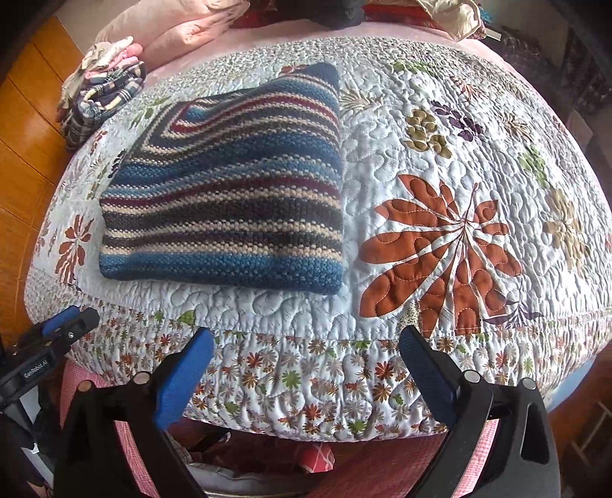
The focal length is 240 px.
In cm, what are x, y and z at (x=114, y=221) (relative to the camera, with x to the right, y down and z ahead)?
(-20.3, -4.2, 18.3)

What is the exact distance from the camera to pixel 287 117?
173 mm

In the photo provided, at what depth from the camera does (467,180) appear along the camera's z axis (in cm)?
20.3

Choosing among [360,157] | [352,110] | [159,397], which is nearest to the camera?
[159,397]

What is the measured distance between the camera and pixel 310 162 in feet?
0.524

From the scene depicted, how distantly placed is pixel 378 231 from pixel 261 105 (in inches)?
6.33

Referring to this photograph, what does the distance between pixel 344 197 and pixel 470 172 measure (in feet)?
0.509

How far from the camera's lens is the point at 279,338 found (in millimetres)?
182

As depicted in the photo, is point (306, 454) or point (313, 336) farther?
point (306, 454)

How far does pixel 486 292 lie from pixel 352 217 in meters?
0.142

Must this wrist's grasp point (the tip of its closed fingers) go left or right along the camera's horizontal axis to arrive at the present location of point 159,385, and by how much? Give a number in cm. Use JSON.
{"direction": "left", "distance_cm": 5.6}

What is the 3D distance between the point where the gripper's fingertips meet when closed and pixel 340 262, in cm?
5.9

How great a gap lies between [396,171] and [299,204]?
0.410 ft

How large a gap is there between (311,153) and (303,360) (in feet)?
0.511

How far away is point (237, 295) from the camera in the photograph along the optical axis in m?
0.207

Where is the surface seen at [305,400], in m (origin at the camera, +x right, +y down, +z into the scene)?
(-0.001, 0.103, 0.152)

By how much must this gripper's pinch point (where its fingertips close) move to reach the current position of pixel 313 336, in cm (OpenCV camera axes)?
(0.5, 2.3, 5.0)

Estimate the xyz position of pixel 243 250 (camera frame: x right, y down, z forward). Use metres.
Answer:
(-0.046, -0.008, 0.169)

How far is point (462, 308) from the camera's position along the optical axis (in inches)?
6.18

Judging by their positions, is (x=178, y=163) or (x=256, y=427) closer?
(x=256, y=427)

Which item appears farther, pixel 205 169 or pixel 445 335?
pixel 205 169

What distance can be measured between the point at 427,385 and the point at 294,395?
0.107 metres

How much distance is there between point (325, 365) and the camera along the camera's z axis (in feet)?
0.534

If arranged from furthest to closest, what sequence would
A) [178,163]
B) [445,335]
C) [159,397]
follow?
1. [178,163]
2. [445,335]
3. [159,397]

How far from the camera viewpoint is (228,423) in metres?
0.165

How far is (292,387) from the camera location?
0.158 meters

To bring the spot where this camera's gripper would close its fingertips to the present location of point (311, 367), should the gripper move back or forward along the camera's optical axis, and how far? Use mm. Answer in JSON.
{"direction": "forward", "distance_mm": 34}
